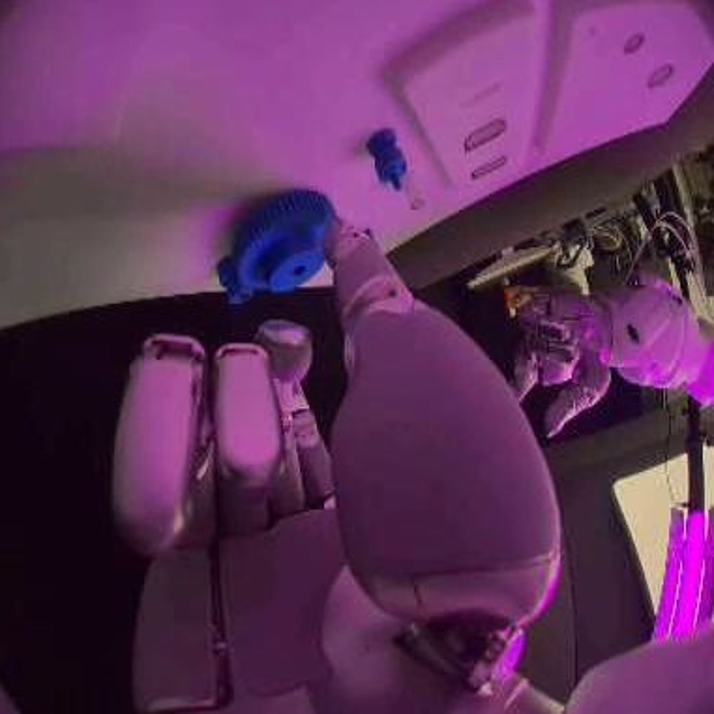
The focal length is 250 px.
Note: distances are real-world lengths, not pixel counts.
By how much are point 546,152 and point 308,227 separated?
175 mm

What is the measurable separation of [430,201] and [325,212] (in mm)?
97

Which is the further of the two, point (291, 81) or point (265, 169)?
point (265, 169)

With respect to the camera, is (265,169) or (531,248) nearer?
(265,169)

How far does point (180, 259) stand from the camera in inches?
4.38

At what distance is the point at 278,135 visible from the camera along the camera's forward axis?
7.4cm

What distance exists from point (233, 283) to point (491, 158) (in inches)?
6.55

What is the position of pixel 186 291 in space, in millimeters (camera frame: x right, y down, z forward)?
(-114, -36, 144)

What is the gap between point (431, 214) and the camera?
0.199 meters

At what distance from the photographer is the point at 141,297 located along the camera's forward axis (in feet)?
0.388

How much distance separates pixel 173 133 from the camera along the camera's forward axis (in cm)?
5.1

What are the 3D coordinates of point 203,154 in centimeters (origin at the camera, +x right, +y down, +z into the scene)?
(-5.1, -5.5, 6.5)

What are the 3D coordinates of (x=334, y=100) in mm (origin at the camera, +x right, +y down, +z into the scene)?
(-7, -70, 68)

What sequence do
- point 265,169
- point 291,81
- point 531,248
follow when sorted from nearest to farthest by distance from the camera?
point 291,81, point 265,169, point 531,248

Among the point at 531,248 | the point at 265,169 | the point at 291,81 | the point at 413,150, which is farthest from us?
the point at 531,248

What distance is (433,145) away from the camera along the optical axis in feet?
0.326

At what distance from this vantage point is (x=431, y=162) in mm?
124

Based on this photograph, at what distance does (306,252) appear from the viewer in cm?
12.3

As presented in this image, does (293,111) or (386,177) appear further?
(386,177)

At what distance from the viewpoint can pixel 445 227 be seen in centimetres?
24.6

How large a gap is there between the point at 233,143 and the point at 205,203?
3.0cm

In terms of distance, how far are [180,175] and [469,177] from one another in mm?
155
